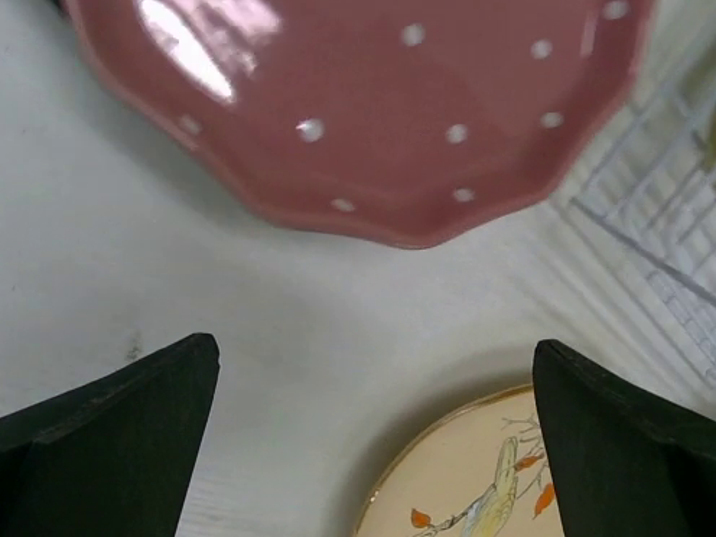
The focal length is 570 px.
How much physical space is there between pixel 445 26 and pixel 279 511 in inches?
9.06

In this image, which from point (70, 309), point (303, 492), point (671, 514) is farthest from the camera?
point (303, 492)

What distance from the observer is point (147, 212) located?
0.652 ft

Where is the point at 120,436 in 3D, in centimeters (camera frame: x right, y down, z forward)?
(-4.1, 3.0, 10.0)

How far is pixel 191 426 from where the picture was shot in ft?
0.439

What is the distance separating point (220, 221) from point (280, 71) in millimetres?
69

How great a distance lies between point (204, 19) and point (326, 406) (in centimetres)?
17.6

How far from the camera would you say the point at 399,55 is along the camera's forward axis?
6.81 inches

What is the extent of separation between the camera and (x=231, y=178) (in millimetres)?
150

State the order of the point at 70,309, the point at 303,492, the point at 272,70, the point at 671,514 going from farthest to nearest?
the point at 303,492
the point at 70,309
the point at 272,70
the point at 671,514

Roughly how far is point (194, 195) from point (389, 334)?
0.360 ft

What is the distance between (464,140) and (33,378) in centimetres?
17.2

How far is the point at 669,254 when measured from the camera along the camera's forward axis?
33.2cm

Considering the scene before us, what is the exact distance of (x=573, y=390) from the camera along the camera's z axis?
112 mm

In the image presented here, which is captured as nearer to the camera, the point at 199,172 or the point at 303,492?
the point at 199,172

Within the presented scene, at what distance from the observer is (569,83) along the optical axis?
198 mm

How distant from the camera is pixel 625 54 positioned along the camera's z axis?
7.68 inches

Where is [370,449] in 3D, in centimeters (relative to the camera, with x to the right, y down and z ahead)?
(0.7, 9.3, 28.7)

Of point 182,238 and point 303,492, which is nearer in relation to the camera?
point 182,238

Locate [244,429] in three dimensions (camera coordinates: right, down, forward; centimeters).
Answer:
(-5.0, 7.1, 25.0)

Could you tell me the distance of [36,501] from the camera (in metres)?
0.078

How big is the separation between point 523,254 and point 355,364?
0.330ft

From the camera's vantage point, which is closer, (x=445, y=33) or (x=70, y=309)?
(x=445, y=33)
